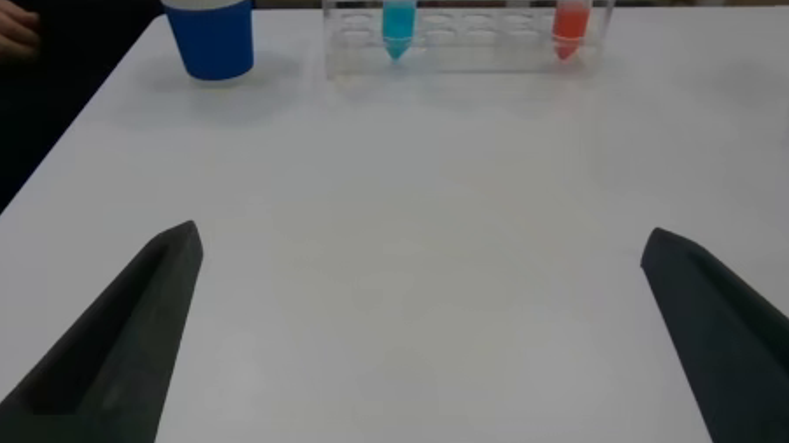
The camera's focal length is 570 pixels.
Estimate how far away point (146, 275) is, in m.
0.106
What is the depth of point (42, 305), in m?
0.308
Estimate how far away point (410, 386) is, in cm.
27.0
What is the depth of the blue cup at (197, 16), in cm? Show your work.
True size ≈ 6.4 cm
Opposite edges: (168, 18), (251, 14)
Size in the image = √((251 - 168)² + (18 - 14)²) = 83 px
Depth = focal length × true size / size in the image = 570 × 6.4 / 83 = 44.0 cm
